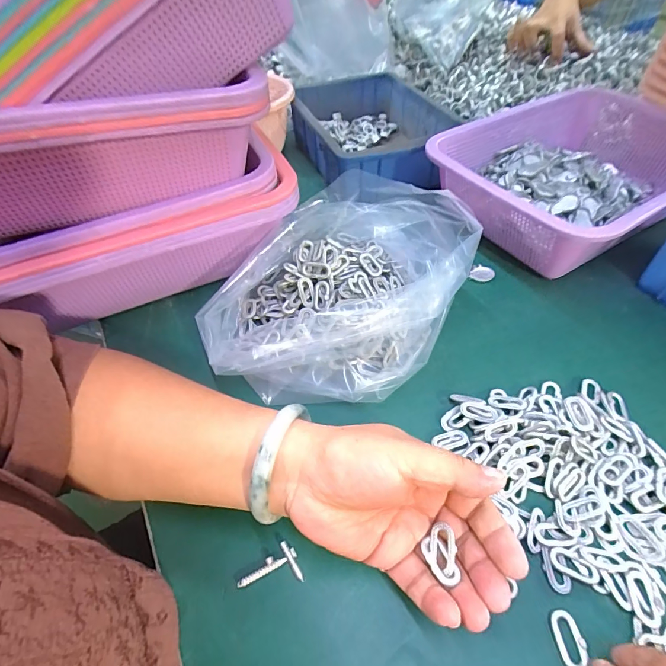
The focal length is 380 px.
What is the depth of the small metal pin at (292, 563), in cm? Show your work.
Edges: (283, 540), (303, 581)
Physical size ≈ 2.8 cm
Size in the image = √((303 - 283)² + (581 - 540)²) = 46 px
Distance = focal length × physical size / size in the image = 380 × 2.8 / 46 = 23.1 cm
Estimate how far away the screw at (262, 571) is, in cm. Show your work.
Edges: (236, 586), (285, 557)
Physical size ≈ 3.5 cm
Size in the image = √((285 - 236)² + (586 - 557)²) = 57 px
Distance = focal length × physical size / size in the image = 380 × 3.5 / 57 = 23.3 cm
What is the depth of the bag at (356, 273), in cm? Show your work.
Edges: (257, 395), (455, 197)
Physical size ≈ 25.0 cm
Size in the image = √((455 - 257)² + (395 - 197)²) = 280 px
Distance = focal length × physical size / size in the image = 380 × 25.0 / 280 = 33.9 cm
